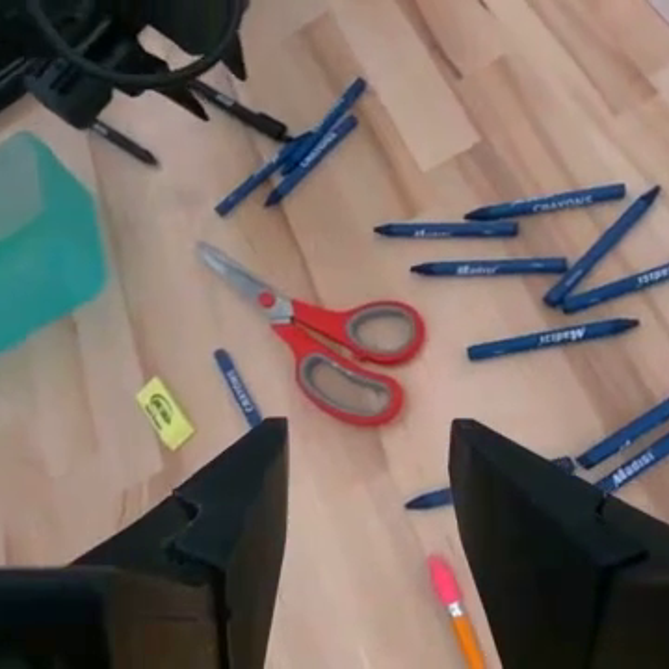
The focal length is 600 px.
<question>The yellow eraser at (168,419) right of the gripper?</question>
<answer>No</answer>
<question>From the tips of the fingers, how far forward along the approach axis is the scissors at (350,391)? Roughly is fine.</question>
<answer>227 mm along the approach axis.</answer>
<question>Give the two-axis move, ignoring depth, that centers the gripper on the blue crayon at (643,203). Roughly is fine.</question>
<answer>Approximately 166 mm to the right and 11 mm up.</answer>
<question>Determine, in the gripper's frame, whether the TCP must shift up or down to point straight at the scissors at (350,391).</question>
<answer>In the end effector's frame, the vertical direction toward the scissors at (350,391) is down.</answer>
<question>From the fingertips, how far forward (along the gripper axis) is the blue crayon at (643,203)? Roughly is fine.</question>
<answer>Approx. 234 mm.</answer>
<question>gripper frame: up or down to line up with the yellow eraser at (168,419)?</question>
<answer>In gripper coordinates, pointing straight at the yellow eraser at (168,419) requires the gripper to move down.</answer>
